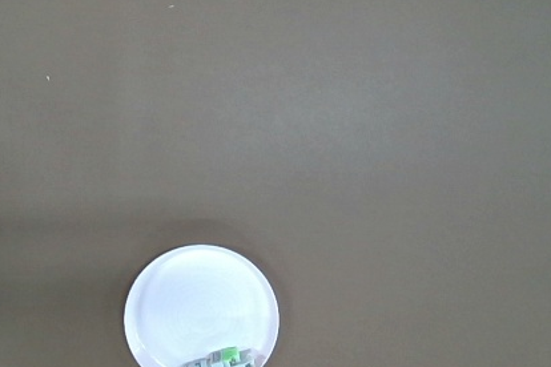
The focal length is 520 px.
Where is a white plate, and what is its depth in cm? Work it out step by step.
Location: (200, 301)
Opposite edges: (124, 319), (278, 319)
Size in the image = 278 - 124 = 154 px
Physical size ≈ 18.6 cm
Distance = focal length × physical size / size in the image = 520 × 18.6 / 154 = 62.8 cm
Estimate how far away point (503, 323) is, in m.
0.63
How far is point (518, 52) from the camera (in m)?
0.61
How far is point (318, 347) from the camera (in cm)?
63.3
